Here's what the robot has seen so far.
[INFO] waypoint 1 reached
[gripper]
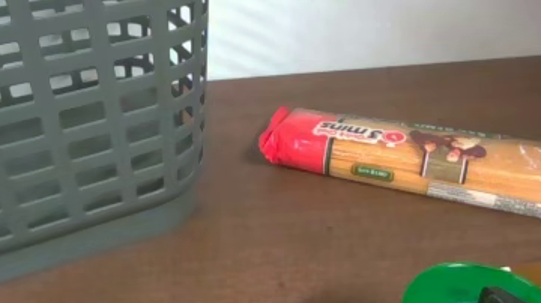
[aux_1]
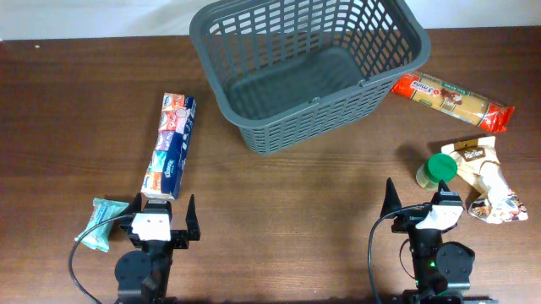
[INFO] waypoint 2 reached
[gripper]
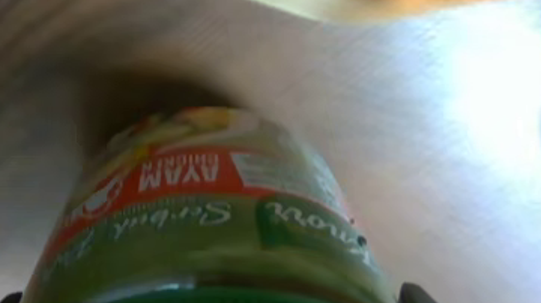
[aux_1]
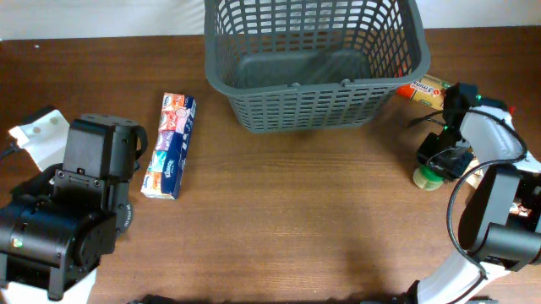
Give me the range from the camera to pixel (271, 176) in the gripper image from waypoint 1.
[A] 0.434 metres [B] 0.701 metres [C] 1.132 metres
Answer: [A]
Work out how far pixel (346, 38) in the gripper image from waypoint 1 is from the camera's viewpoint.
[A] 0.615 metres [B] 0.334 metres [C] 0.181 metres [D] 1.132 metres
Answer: [A]
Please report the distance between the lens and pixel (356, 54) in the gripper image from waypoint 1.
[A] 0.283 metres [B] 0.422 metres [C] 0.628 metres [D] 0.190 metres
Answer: [C]
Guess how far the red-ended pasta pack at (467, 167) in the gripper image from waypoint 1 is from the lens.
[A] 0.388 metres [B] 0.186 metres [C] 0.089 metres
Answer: [A]
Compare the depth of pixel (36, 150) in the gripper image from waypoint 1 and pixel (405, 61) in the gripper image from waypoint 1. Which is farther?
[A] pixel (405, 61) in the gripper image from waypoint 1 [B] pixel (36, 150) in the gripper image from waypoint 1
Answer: [A]
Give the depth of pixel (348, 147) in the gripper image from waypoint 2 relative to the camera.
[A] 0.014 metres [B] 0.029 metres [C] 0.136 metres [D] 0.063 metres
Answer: [C]
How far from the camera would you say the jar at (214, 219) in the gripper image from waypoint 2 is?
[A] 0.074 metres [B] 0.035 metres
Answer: [A]
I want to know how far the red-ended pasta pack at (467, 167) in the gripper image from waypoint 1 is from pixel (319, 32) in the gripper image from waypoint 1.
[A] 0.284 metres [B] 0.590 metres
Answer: [A]
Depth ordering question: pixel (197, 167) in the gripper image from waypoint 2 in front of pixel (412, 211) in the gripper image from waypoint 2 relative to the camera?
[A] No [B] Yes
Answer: [B]
